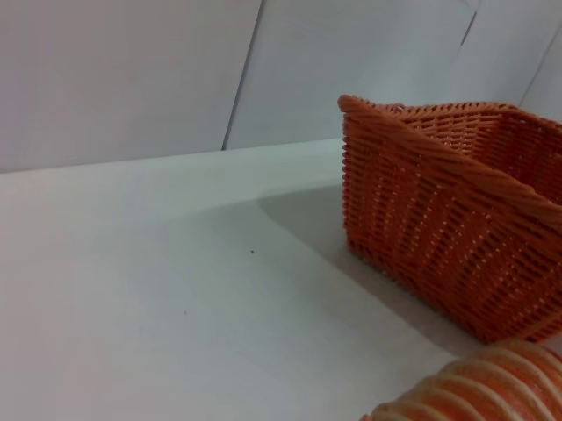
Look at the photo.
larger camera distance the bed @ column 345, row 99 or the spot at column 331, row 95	can't see any bed
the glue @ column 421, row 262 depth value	no glue in this image
